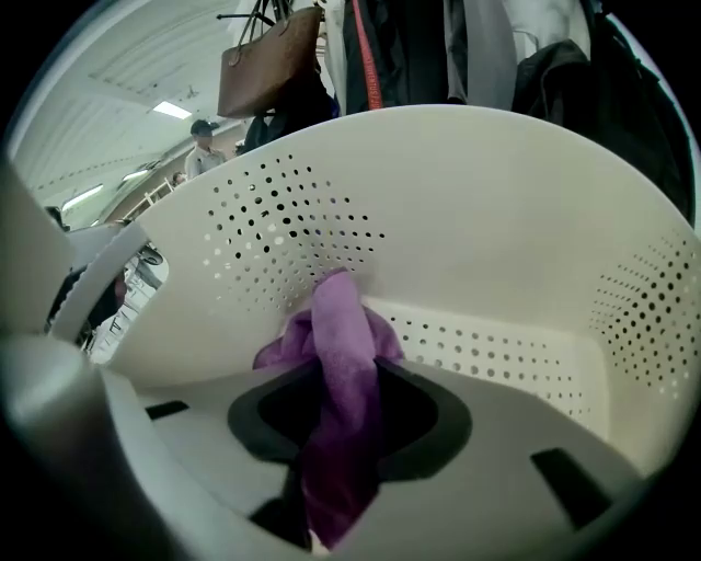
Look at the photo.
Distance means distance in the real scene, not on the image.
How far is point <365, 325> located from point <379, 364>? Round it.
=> 1 inch
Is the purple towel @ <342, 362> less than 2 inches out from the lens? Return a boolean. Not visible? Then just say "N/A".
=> False
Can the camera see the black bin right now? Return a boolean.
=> False
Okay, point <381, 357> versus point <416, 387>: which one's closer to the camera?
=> Point <416, 387>
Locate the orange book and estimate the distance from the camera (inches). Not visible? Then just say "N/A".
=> N/A
